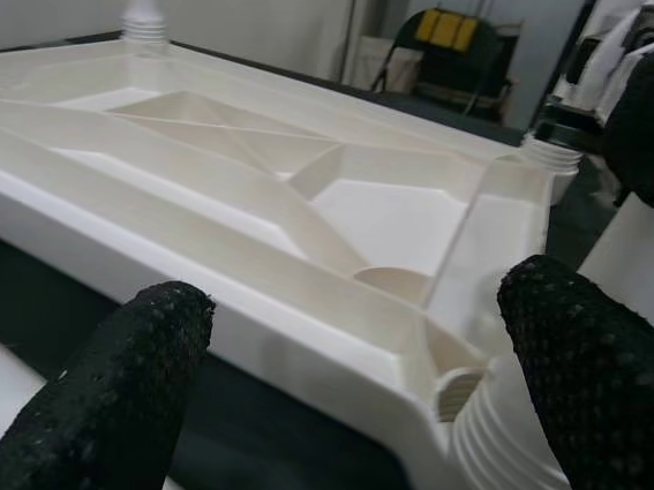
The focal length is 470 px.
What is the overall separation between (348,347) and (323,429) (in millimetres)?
39

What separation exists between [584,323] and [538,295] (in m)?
0.015

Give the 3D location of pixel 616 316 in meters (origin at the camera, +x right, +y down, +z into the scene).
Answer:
(0.044, 0.011, 0.072)

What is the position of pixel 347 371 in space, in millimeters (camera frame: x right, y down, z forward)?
(8, 50, 185)

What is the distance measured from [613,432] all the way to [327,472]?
141mm

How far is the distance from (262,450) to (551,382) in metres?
0.139

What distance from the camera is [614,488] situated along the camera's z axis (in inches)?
2.50

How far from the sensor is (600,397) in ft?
0.222

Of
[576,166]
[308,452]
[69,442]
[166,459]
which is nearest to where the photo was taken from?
[69,442]

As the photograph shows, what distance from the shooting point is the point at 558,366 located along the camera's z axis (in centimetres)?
7.8

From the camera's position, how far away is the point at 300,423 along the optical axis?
199mm

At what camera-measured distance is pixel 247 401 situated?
8.02 inches

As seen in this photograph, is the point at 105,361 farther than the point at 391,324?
No

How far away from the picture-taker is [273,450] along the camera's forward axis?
7.40 inches

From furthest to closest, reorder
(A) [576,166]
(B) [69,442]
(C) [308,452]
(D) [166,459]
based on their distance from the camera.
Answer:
1. (A) [576,166]
2. (C) [308,452]
3. (D) [166,459]
4. (B) [69,442]

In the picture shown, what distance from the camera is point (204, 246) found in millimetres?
217

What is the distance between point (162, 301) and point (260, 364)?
0.133 m

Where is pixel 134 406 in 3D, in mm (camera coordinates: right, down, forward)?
(-27, 22, 64)

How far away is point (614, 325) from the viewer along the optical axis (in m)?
0.070

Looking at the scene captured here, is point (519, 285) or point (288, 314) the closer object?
point (519, 285)

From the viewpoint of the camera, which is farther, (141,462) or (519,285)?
(519,285)

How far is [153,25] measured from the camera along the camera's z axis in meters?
0.478
